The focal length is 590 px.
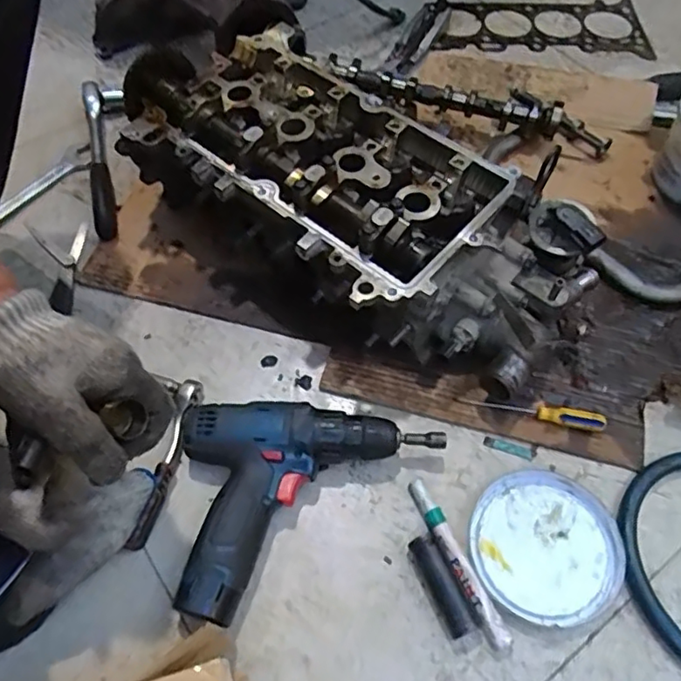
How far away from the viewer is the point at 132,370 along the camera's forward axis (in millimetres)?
372

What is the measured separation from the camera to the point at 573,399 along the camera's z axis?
22.18 inches

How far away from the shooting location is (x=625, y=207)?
688mm

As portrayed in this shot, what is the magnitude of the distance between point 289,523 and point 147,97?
0.435m

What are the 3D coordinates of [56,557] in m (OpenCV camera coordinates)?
(-0.200, 0.152, 0.417)

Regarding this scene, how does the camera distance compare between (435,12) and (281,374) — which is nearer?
(281,374)

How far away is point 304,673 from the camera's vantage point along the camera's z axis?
0.447 m

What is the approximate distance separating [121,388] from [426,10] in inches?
30.52

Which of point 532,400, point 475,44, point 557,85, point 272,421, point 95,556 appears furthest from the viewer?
point 475,44

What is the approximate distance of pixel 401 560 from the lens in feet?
1.604

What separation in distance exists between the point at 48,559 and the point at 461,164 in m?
0.465

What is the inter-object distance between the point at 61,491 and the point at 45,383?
11.1cm

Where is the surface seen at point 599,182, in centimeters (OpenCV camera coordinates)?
(31.0, -18.9, 71.0)

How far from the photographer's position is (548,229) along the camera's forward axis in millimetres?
539

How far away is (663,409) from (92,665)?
538 millimetres

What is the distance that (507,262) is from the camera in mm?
553

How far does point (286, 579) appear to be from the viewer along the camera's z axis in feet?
1.574

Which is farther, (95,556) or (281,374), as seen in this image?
(281,374)

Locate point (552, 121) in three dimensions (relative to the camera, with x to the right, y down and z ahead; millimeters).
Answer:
(252, -260, 706)

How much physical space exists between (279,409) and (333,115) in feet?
0.994

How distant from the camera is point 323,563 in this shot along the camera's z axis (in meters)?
0.488

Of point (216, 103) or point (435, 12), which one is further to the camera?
point (435, 12)

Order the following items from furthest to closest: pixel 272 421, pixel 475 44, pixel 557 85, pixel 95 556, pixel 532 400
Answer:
pixel 475 44, pixel 557 85, pixel 532 400, pixel 272 421, pixel 95 556
